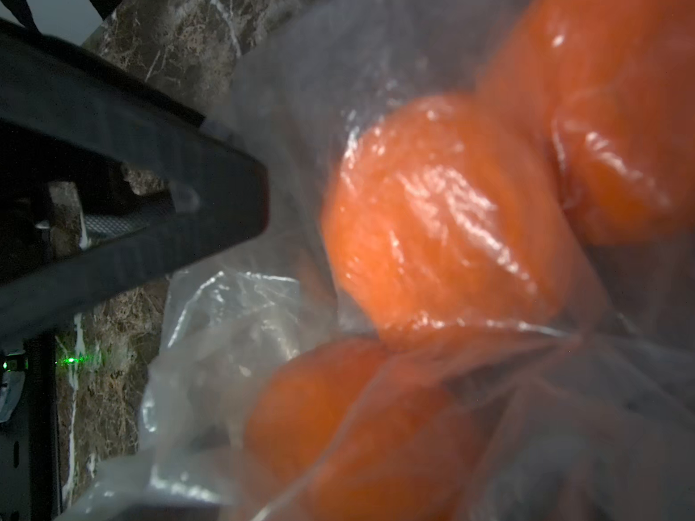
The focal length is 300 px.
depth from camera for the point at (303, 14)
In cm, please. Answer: The point at (303, 14) sits about 18.3 cm away.
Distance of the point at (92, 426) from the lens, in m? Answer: Estimated at 0.195 m.
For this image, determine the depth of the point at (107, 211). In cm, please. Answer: About 12.5 cm from the camera.
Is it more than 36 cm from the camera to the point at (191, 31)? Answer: No.
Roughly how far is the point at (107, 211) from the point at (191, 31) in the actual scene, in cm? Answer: Roughly 17.1 cm in a straight line.
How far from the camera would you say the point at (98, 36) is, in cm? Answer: Close to 28.0 cm.
